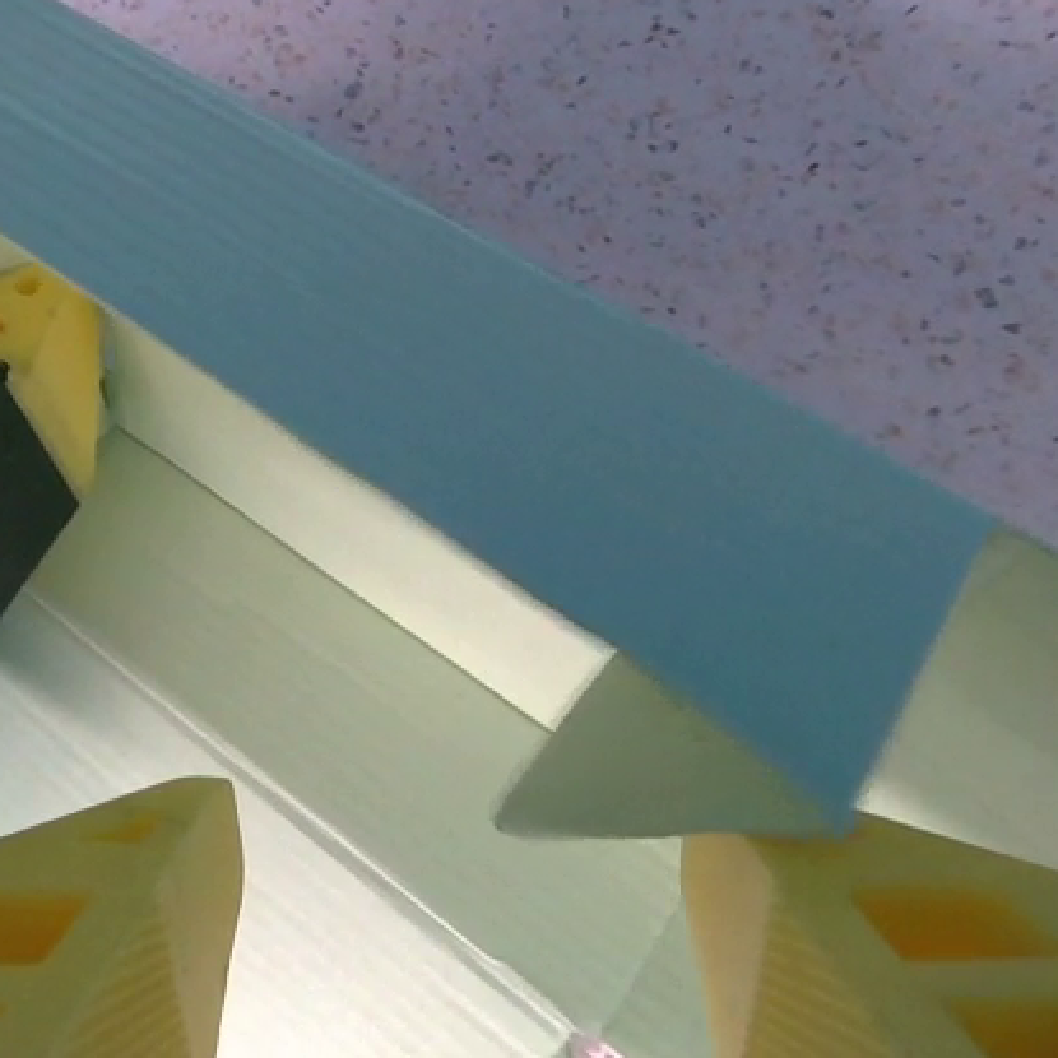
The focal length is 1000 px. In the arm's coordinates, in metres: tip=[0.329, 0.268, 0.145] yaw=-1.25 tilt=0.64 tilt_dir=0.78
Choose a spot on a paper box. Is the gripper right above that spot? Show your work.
Paper box: pixel (427, 511)
Where the gripper would land: (650, 676)
Gap right in the image ≈ 0.002 m
Gap up in the image ≈ 0.029 m
Image right, in the arm's axes = (cos(yaw), sin(yaw)) = (cos(-1.25), sin(-1.25)) = (0.315, -0.949)
Image up, in the arm's axes = (-sin(yaw), cos(yaw)) = (0.949, 0.315)
Move = gap right × image right + gap up × image up = 0.002 × (0.315, -0.949) + 0.029 × (0.949, 0.315) = (0.028, 0.007) m
Goal = tip + move = (0.329, 0.268) + (0.028, 0.007) = (0.357, 0.275) m
Length of the move = √(0.028² + 0.007²) = 0.029 m
Lined up (within 0.02 m)? 0.029 ≥ 0.02, so no
